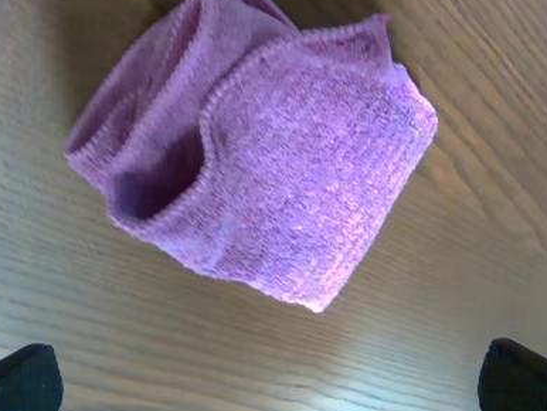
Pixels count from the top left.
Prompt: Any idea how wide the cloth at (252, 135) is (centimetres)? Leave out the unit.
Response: 9.5

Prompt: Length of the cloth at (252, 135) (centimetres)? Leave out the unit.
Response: 13.8

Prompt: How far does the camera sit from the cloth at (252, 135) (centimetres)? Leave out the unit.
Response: 16.9

